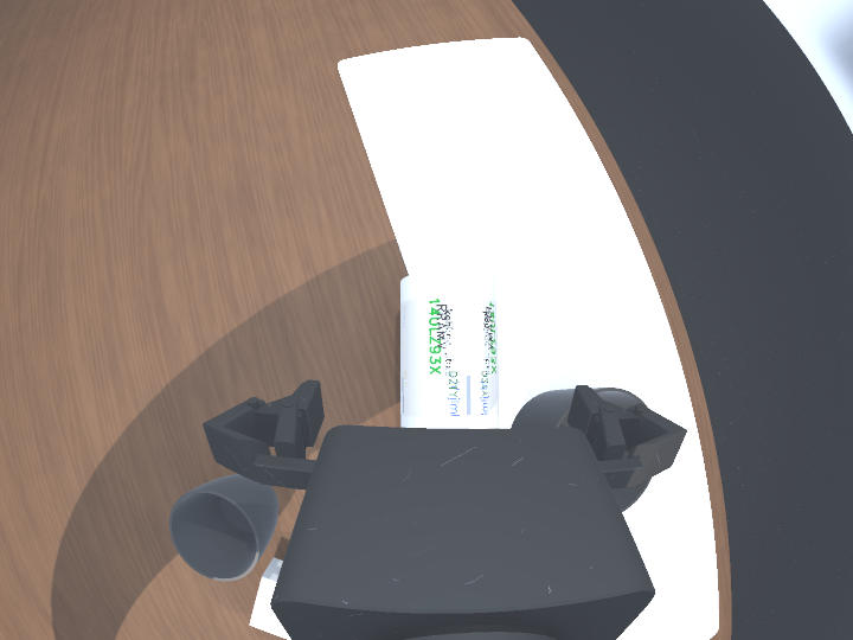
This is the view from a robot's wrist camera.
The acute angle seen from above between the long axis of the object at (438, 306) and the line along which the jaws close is 88 degrees.
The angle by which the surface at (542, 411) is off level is 89 degrees.
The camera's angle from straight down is 11 degrees.
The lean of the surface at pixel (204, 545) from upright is 2 degrees.
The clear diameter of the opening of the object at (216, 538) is 0.052 m.
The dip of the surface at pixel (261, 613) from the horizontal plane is 0 degrees.
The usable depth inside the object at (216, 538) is 0.065 m.
